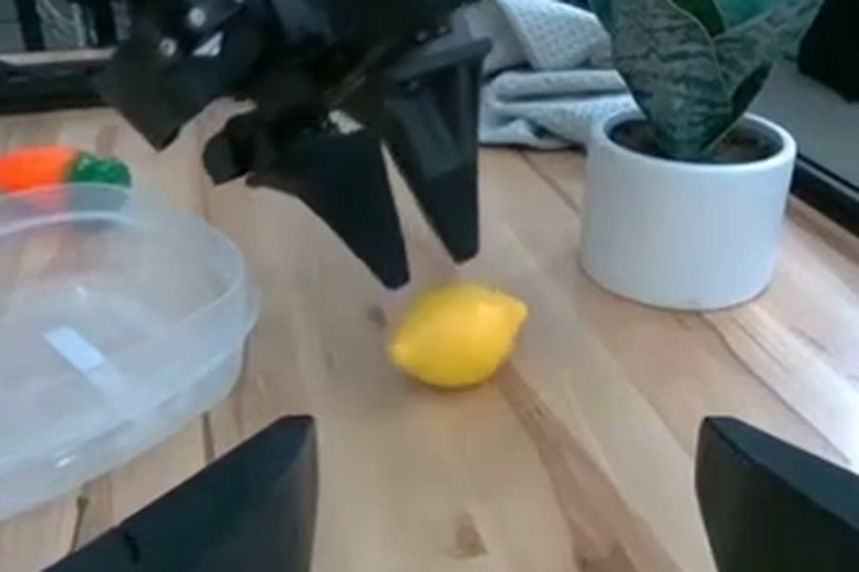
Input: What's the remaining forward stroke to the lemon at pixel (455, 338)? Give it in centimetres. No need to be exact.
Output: 22 centimetres.
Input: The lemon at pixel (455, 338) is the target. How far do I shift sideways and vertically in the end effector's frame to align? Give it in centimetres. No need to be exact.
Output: 1 centimetre left and 8 centimetres down.
